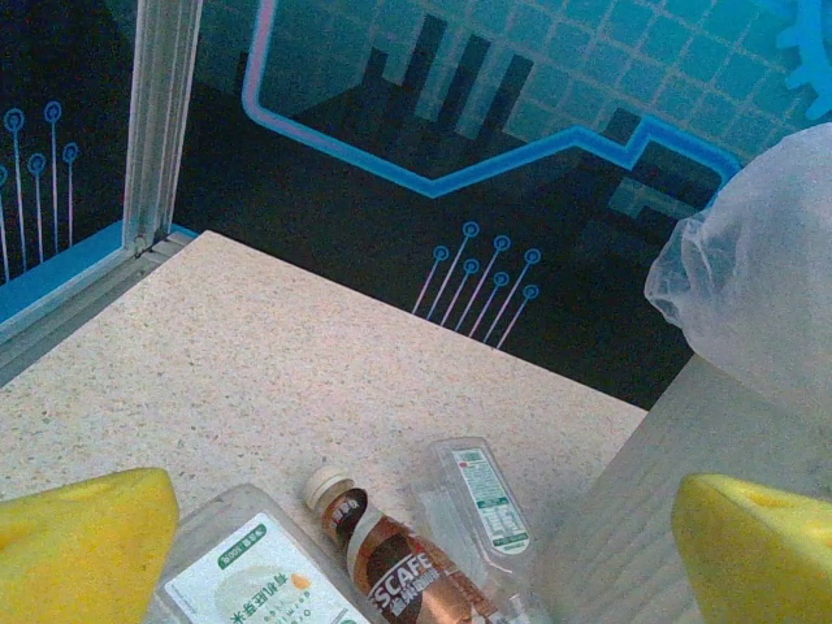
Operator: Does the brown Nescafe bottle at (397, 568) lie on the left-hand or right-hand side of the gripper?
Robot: Left.
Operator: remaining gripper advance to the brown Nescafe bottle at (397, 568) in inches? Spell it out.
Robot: Five inches.
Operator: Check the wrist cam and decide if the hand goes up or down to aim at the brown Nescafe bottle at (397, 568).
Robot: Down.
